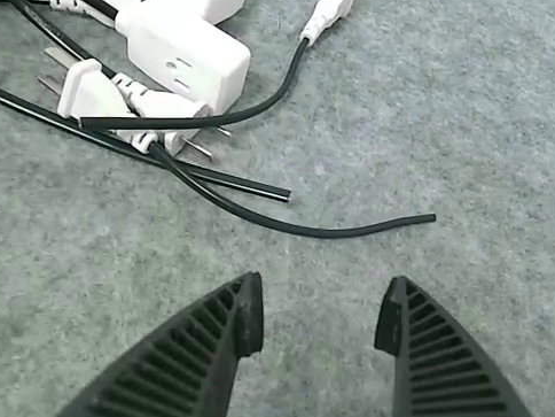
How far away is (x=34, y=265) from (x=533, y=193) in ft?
0.666

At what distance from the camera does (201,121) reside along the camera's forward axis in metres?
0.201

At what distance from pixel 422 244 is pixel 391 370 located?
0.172 ft

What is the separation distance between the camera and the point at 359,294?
191 millimetres

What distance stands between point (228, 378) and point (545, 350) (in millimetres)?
140

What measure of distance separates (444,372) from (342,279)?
93mm

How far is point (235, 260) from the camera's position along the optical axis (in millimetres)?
189

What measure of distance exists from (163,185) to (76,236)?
3.5cm

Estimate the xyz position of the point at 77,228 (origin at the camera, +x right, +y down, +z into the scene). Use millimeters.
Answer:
(-70, 7, 186)

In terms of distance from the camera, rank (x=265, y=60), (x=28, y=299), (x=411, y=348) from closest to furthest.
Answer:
(x=411, y=348) < (x=28, y=299) < (x=265, y=60)

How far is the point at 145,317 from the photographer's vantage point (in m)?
0.175

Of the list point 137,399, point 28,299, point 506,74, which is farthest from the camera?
point 506,74

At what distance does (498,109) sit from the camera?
0.820 feet

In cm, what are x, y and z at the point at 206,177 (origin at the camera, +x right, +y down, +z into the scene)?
(-2.7, -1.2, 20.1)

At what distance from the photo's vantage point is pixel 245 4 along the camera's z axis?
0.258m

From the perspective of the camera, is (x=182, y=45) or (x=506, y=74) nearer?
(x=182, y=45)

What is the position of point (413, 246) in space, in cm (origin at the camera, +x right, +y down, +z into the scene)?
(5.4, 1.5, 20.4)

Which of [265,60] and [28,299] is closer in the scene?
[28,299]

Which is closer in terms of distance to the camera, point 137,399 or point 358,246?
point 137,399

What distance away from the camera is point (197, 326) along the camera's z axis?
106mm

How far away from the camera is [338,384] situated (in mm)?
175

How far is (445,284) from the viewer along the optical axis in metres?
0.198

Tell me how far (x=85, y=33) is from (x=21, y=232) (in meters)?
0.091
